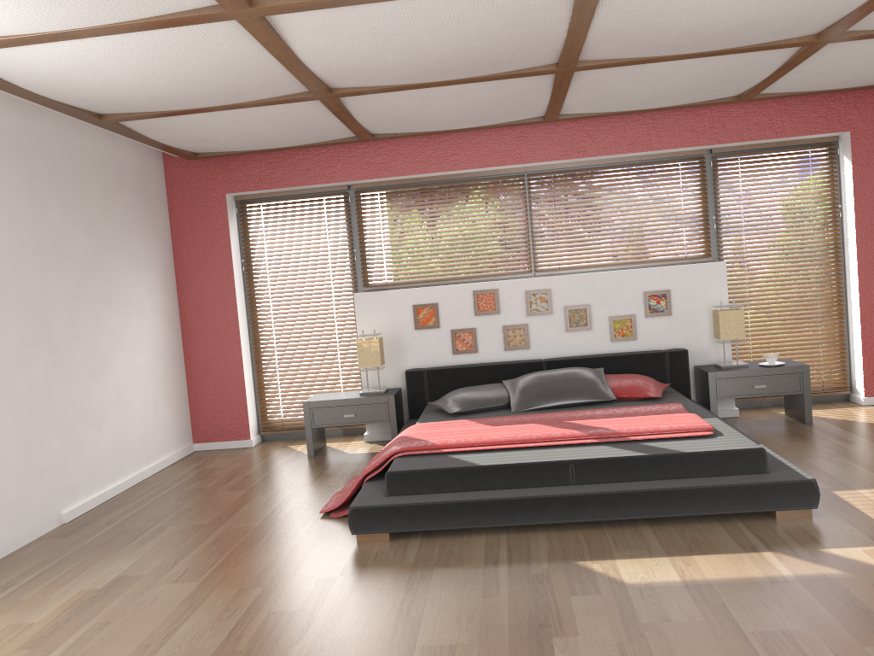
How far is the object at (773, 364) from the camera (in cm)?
551.2
